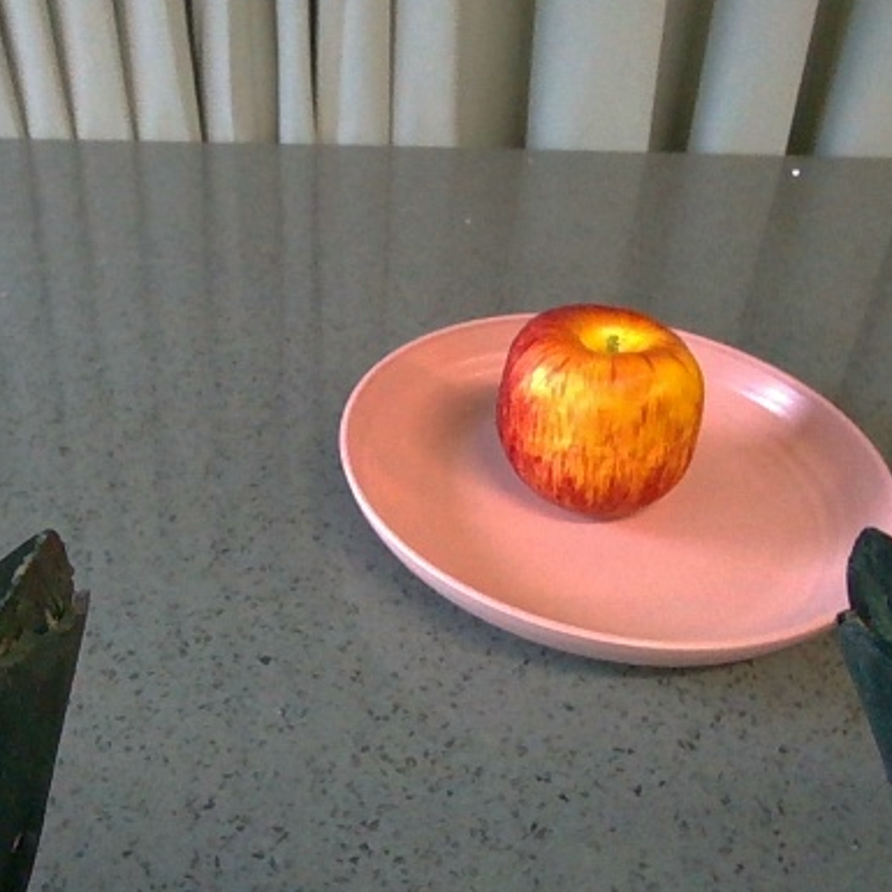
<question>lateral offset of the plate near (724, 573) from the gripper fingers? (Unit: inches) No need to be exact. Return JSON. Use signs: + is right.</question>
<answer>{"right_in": 4}</answer>
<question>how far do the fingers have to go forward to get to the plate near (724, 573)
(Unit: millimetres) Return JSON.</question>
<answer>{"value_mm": 154}</answer>
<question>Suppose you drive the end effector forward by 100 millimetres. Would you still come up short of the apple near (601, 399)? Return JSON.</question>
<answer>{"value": true}</answer>
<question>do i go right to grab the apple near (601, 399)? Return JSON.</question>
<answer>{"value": true}</answer>
